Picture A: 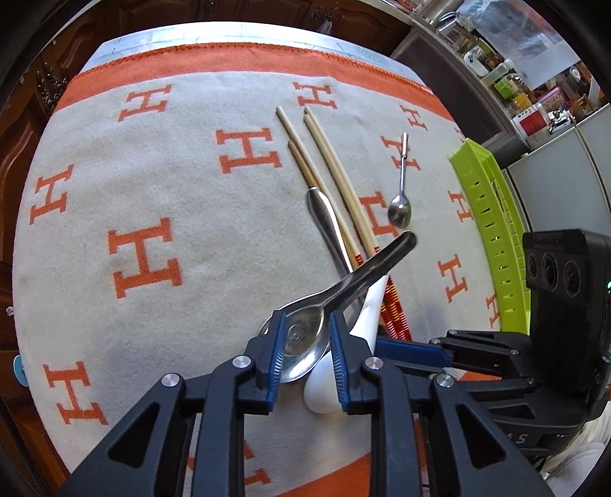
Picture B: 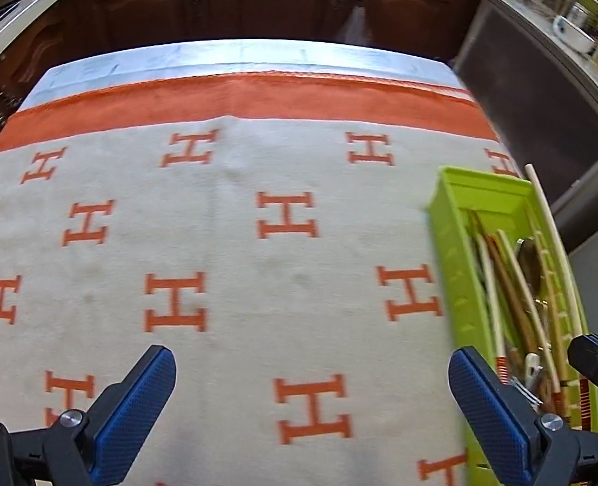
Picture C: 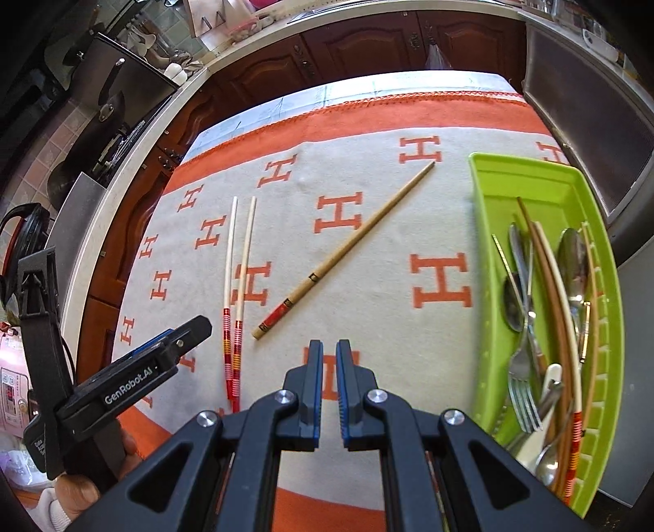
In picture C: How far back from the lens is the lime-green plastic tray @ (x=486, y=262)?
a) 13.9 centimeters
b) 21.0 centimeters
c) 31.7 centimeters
a

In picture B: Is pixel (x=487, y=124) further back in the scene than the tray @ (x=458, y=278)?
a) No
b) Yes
b

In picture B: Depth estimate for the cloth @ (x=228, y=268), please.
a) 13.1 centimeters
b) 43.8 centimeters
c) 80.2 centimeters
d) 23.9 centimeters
d

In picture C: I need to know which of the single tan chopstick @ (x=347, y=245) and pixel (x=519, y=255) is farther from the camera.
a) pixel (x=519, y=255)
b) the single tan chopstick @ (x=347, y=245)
b

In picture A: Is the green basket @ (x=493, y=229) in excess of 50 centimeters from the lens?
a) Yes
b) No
b

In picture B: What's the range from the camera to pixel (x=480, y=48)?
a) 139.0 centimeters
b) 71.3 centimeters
b

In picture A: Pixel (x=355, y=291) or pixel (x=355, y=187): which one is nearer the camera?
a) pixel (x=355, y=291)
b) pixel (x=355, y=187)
a

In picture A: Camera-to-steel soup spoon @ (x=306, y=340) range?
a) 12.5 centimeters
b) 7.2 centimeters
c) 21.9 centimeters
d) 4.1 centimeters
a

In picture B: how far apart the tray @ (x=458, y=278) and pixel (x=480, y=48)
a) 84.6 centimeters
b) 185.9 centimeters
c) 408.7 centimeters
a

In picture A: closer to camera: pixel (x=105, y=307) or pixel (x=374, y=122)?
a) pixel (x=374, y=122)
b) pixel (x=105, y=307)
b

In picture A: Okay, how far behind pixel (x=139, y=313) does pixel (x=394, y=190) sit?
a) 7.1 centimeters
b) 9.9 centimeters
b

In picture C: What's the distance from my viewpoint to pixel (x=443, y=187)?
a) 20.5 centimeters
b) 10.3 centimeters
a

